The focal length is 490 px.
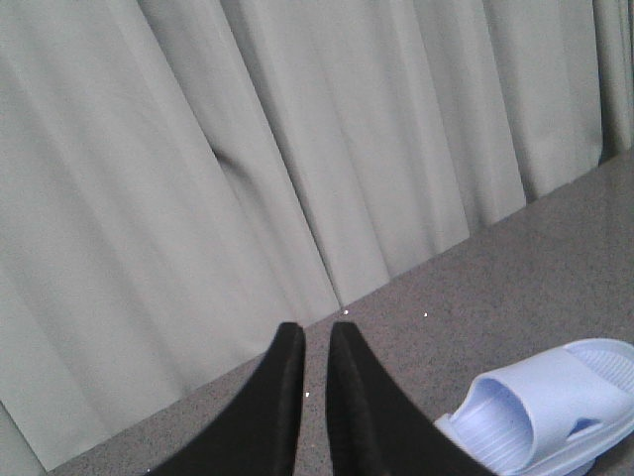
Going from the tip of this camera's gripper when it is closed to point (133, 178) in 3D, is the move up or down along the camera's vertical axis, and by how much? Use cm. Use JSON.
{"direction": "up", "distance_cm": 8.0}

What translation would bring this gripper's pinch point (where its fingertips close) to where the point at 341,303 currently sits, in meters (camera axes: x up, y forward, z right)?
(-0.098, 0.631, 0.037)

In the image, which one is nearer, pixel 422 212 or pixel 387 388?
pixel 387 388

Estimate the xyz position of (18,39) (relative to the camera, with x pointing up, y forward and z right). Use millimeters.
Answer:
(181, 499, -303)

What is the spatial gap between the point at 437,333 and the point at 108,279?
1.369 ft

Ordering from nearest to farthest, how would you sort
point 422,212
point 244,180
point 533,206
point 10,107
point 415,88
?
point 10,107 → point 244,180 → point 415,88 → point 422,212 → point 533,206

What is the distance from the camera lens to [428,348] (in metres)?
0.619

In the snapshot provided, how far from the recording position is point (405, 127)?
721 millimetres

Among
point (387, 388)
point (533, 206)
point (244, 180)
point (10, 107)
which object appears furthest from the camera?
point (533, 206)

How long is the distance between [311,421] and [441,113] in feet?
1.565

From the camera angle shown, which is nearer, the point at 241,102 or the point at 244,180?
the point at 241,102

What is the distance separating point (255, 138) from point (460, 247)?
1.305ft

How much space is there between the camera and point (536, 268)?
0.703 m

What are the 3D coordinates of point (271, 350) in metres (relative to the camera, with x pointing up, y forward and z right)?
(-0.026, 0.095, -0.009)

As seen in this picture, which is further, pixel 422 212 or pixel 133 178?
pixel 422 212

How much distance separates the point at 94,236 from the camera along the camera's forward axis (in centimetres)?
57.4

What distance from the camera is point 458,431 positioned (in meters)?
0.442

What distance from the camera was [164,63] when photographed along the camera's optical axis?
554mm

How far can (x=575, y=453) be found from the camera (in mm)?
389

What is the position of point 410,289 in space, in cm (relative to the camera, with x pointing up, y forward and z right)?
(-10.7, 74.2, 14.1)

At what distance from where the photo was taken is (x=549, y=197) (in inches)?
34.21

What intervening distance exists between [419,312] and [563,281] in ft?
0.641

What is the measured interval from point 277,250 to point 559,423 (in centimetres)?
40.2

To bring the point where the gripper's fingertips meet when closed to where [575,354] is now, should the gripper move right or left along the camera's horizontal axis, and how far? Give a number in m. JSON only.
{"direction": "right", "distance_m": 0.234}

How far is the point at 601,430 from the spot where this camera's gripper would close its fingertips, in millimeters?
377

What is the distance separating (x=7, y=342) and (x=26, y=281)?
0.239 feet

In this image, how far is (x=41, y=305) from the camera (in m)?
0.556
